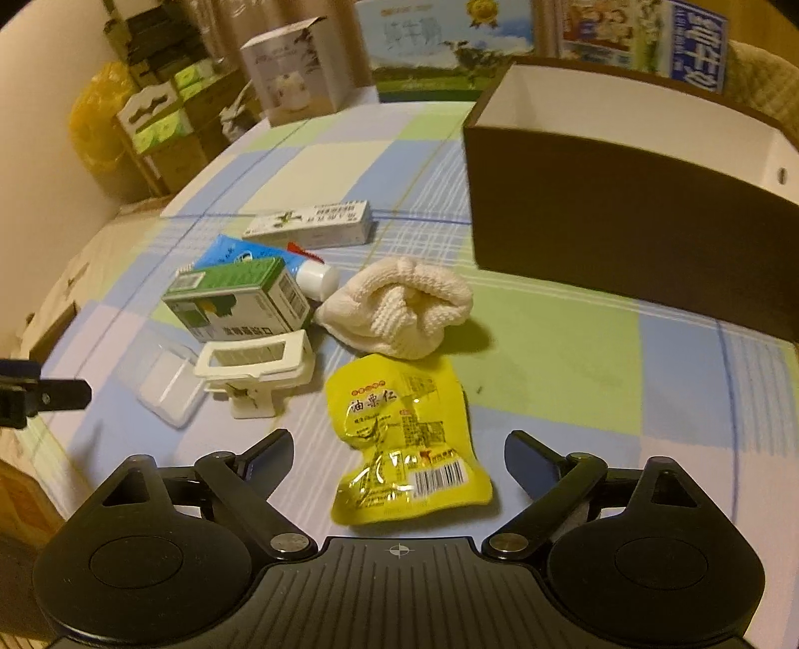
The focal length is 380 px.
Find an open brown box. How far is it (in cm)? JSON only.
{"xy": [624, 239], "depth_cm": 20.5}
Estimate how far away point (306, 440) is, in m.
0.22
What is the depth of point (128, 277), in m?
0.40
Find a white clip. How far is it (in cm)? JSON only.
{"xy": [255, 365], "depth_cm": 23.0}
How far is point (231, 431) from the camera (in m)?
0.24
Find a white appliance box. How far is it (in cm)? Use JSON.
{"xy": [295, 71], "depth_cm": 49.2}
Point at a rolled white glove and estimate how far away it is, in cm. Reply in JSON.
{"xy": [400, 309], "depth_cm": 20.6}
